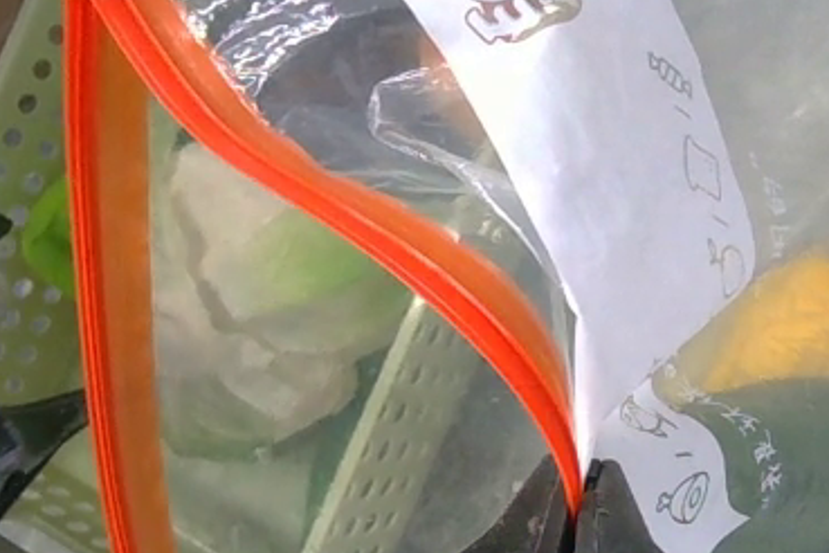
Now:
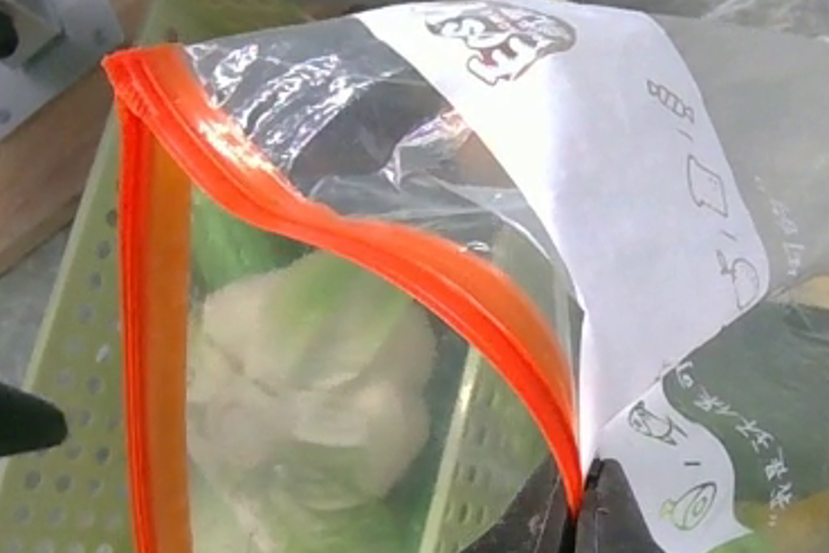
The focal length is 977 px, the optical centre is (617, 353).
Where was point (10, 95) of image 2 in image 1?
out of view
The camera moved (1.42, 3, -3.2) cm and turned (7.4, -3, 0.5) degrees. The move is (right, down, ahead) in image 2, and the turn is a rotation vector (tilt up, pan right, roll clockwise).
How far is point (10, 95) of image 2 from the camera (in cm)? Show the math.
Match in image 1: out of view, so can't triangulate
Estimated depth ≈ 55.1 cm
